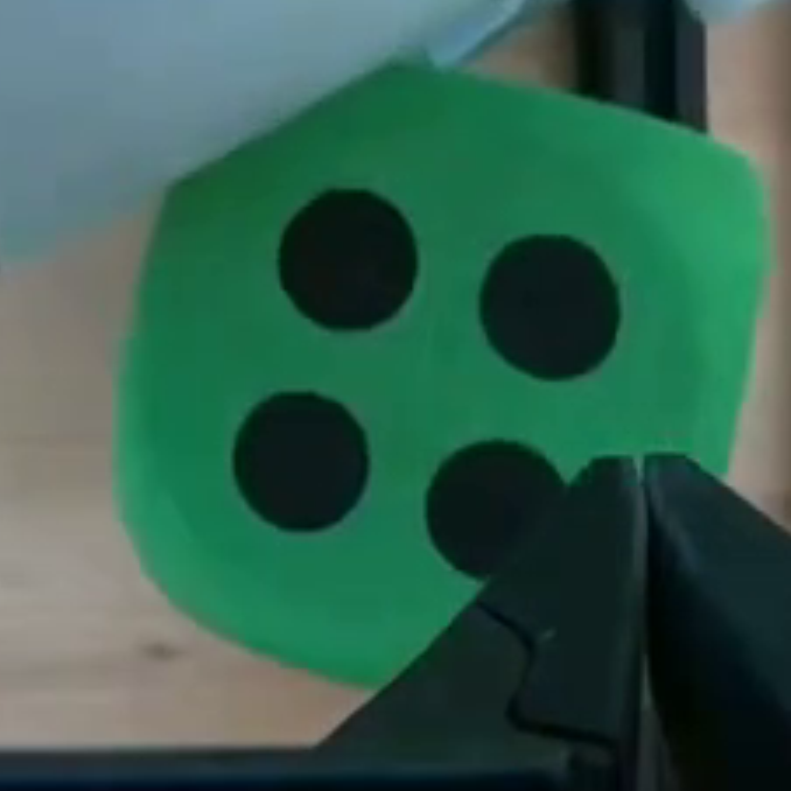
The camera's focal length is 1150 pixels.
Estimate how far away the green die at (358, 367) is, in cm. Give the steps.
Actual size: about 7.4 cm
Endpoints: (139, 321), (728, 445)
Size in pixels = sqrt((728 - 139)^2 + (445 - 321)^2) = 602 px
Distance = focal length * actual size / size in pixels = 1150 * 7.4 / 602 = 14.1 cm
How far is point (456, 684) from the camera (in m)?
0.06
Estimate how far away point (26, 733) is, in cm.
20.7
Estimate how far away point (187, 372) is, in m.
0.14
